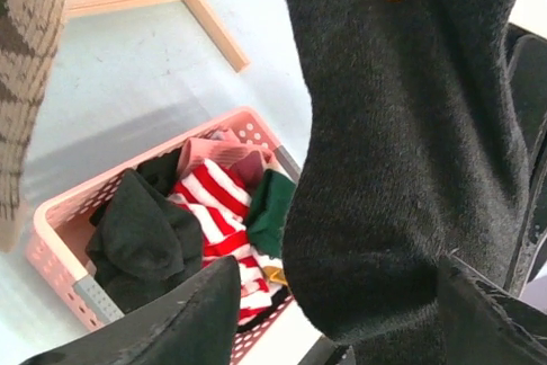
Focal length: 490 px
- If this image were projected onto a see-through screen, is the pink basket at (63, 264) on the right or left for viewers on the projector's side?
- left
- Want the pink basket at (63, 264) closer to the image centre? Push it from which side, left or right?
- left
